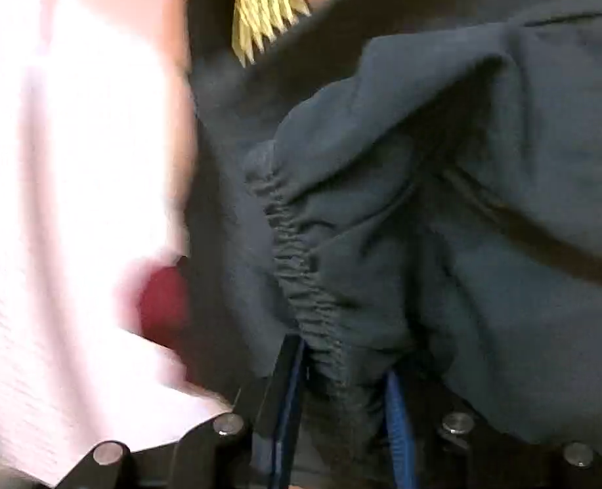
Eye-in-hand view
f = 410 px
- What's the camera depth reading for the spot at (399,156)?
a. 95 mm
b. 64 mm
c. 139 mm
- a
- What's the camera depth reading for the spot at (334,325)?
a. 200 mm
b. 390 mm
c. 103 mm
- c
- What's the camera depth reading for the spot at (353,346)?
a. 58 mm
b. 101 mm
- b
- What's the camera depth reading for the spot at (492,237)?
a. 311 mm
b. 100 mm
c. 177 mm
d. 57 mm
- b
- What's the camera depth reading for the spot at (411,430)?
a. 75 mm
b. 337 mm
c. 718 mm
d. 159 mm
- a
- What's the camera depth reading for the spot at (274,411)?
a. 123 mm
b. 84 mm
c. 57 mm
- b
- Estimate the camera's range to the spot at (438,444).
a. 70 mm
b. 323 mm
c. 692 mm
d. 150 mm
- a
